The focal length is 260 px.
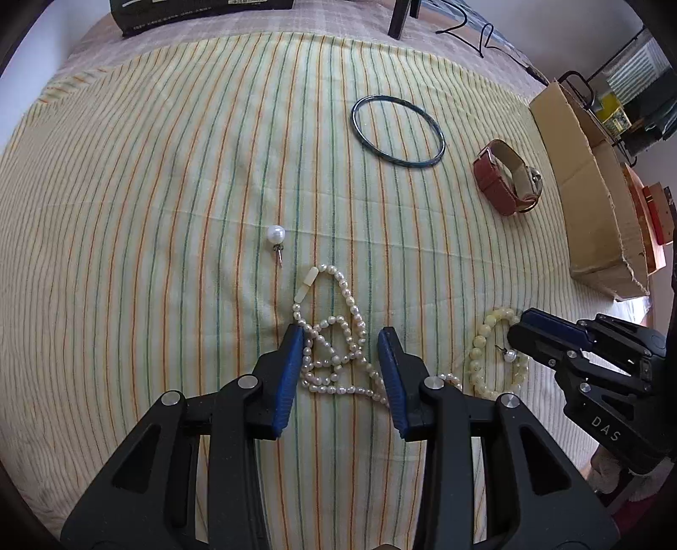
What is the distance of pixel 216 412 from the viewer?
5.9 centimetres

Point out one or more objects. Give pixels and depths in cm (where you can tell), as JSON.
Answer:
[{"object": "teal bangle", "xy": [397, 132]}, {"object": "small pearl earring", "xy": [509, 354], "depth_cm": 13.4}, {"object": "red-strapped watch", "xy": [505, 178]}, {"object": "tangled pearl necklace", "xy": [334, 343]}, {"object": "bracelet", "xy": [482, 360]}]

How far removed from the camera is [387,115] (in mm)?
157

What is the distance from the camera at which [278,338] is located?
0.110 metres

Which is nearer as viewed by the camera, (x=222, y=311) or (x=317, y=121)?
(x=222, y=311)

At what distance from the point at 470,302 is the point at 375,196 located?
0.266 feet

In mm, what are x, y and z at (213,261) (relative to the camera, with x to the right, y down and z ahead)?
(-58, -3, 111)

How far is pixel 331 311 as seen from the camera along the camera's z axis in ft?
0.388

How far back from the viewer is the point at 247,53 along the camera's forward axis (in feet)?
0.486

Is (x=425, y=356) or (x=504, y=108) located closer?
(x=425, y=356)

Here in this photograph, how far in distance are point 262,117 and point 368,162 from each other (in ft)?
0.232

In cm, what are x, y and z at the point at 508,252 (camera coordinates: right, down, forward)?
(11.6, -1.0, 15.2)

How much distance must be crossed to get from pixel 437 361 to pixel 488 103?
0.258m

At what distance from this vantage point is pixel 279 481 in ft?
0.304

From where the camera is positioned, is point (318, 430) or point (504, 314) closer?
point (318, 430)

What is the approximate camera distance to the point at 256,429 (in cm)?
6.2

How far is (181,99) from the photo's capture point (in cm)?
12.6

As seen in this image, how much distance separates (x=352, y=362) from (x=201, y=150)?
5.41 inches
